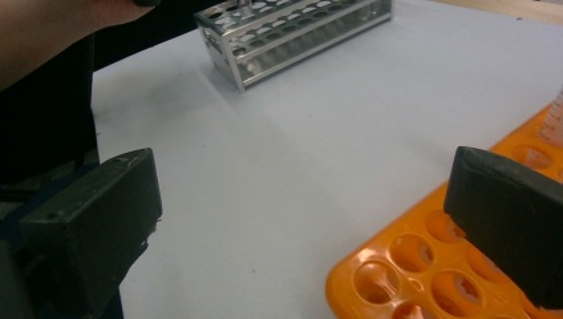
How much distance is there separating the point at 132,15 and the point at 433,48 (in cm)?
33.7

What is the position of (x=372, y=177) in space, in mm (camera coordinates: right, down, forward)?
(72, 14, 228)

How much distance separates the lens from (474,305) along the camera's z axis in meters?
0.116

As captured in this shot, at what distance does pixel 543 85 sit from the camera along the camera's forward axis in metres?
0.258

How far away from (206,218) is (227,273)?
5.2 centimetres

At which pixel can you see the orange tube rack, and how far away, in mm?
[405,273], 128 mm

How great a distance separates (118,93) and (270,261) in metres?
0.359

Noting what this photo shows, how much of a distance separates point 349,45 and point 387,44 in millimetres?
46

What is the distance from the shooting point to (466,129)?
0.241 m

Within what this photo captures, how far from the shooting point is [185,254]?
0.214 meters

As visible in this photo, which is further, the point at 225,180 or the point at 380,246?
the point at 225,180

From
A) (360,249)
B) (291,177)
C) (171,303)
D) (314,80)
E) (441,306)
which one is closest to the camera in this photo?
(441,306)

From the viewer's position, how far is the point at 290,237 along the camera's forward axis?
206mm

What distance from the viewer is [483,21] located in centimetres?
35.4

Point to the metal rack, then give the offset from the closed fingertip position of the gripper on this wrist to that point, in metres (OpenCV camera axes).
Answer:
(292, 33), offset (0.005, -0.154, 0.226)

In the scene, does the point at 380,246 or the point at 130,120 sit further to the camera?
the point at 130,120

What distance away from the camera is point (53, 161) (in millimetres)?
1261

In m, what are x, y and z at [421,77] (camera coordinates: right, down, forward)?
(0.148, -0.086, 0.303)

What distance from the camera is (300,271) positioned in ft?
0.616
